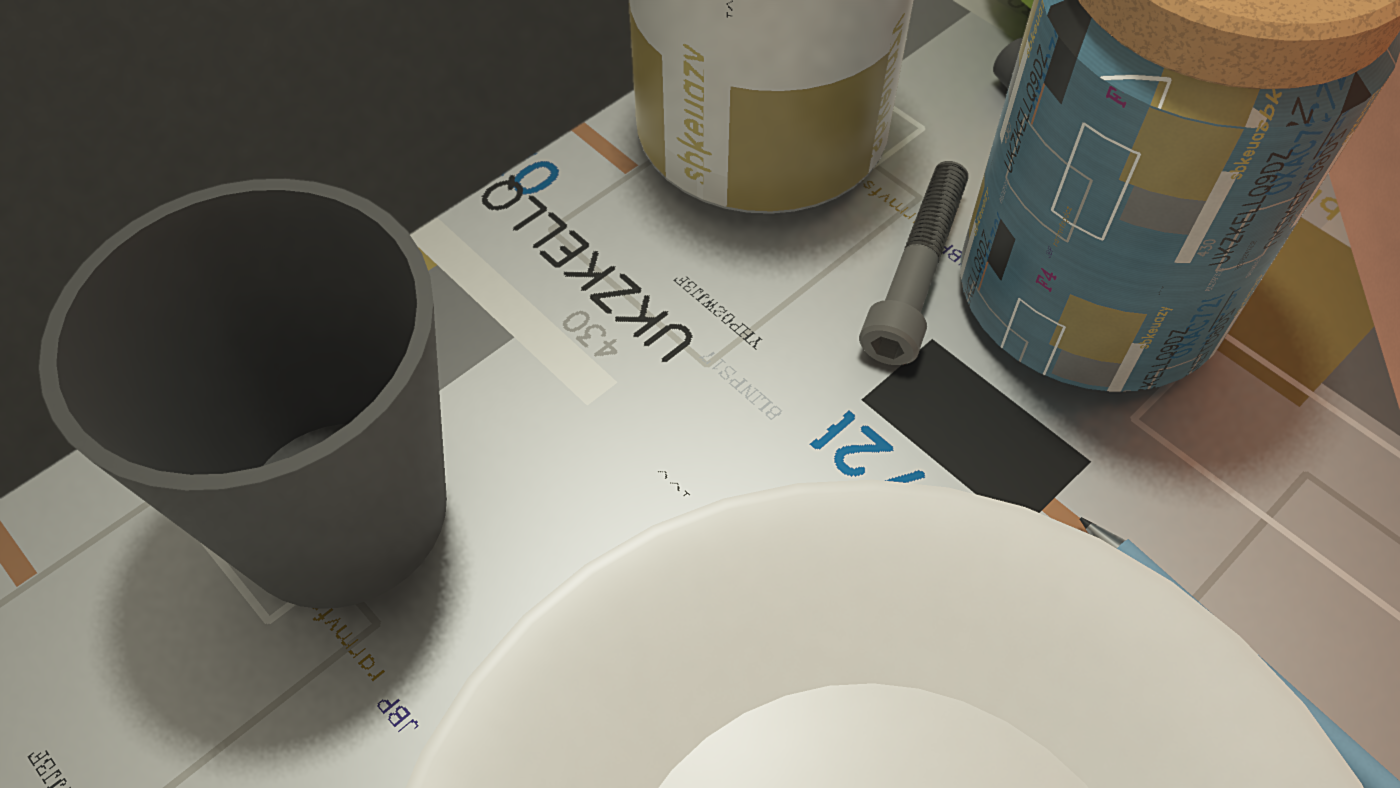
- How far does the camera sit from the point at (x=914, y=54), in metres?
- 0.373 meters.
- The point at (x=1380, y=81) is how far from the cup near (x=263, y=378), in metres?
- 0.241 meters.
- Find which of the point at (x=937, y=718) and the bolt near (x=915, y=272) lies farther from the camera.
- The bolt near (x=915, y=272).
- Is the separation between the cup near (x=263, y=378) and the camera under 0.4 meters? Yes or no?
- Yes.
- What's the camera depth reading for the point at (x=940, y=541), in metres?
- 0.265 meters.
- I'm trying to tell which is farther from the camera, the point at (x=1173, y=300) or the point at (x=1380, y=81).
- The point at (x=1173, y=300).
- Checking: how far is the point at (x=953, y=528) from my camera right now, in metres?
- 0.265 meters.
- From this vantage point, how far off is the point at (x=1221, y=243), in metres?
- 0.251 meters.
